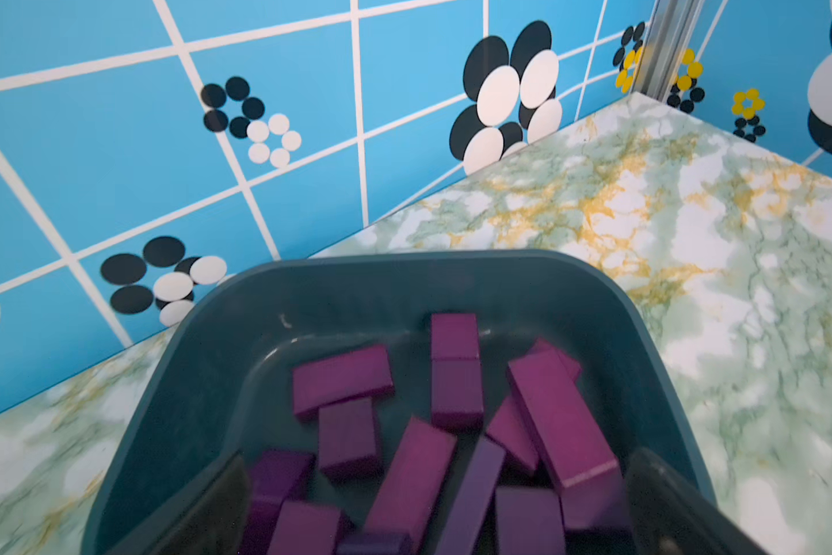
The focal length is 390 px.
tool tip to the purple brick @ (526, 508), in tool frame
Say it as you would aloud.
Answer:
Right: four centimetres, then down: nine centimetres, then forward: four centimetres
